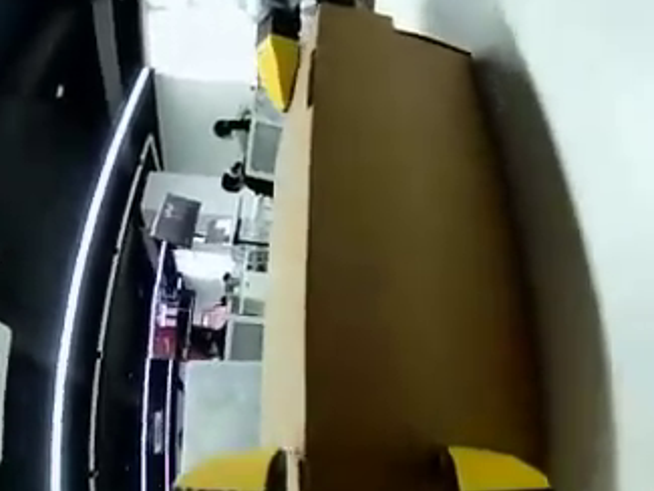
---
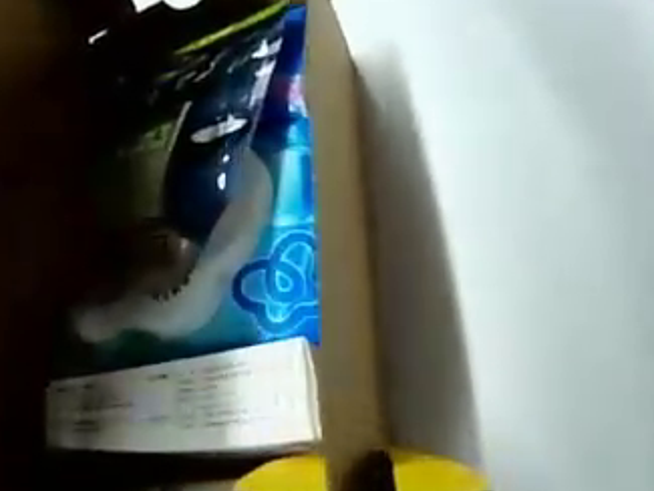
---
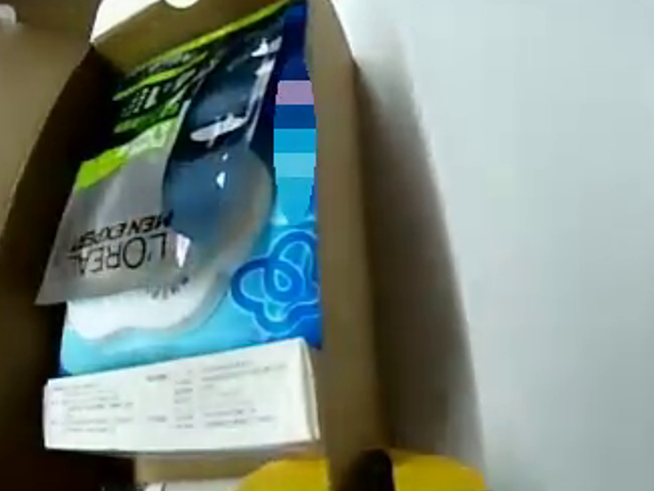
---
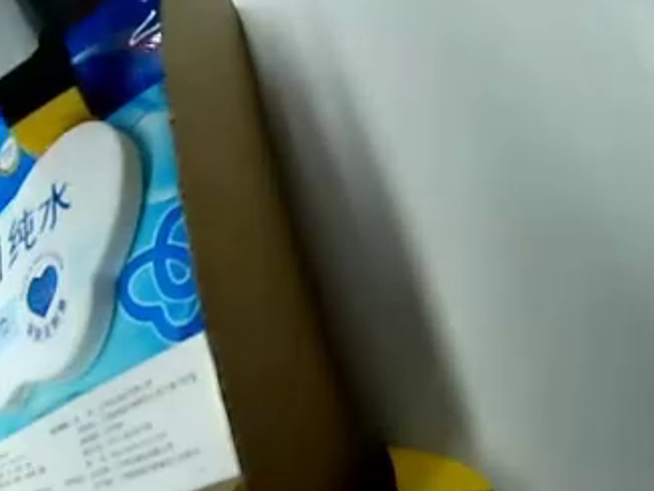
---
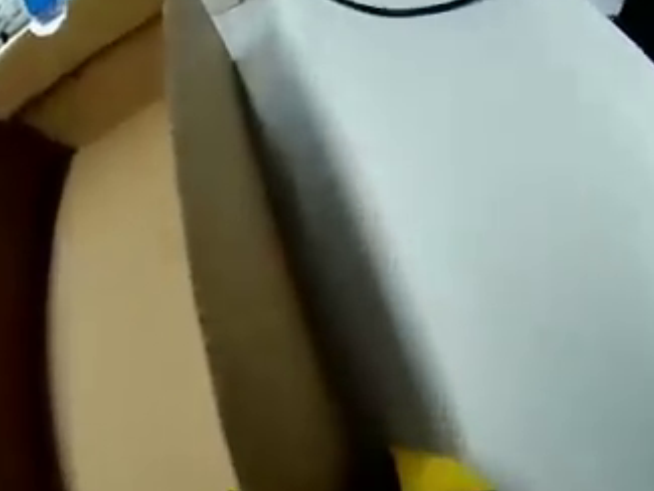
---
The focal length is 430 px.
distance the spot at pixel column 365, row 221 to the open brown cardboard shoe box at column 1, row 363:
0.19m
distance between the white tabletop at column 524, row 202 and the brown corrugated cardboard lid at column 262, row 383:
0.12m
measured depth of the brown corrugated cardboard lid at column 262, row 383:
0.09m
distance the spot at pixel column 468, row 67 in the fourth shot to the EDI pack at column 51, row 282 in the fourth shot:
0.17m
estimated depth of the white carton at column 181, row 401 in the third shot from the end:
0.12m
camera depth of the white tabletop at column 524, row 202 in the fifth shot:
0.15m
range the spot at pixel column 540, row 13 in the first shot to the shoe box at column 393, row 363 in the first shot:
0.18m
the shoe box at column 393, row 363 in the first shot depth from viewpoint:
0.12m
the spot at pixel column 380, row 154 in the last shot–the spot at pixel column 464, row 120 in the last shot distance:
0.04m
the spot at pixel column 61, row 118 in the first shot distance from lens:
3.22m
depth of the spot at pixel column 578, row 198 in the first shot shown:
0.14m
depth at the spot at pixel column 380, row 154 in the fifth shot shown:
0.18m
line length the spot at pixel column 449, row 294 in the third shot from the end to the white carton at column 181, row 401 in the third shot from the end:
0.11m
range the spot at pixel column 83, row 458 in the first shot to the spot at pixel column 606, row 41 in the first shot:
5.41m
